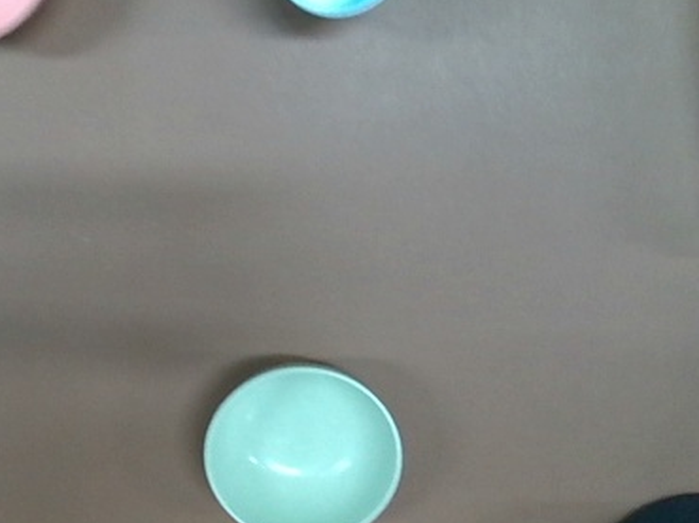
Estimate the green bowl's real width, not how big it looks in the image. Give it in inches. No need to be exact.

around 5 in

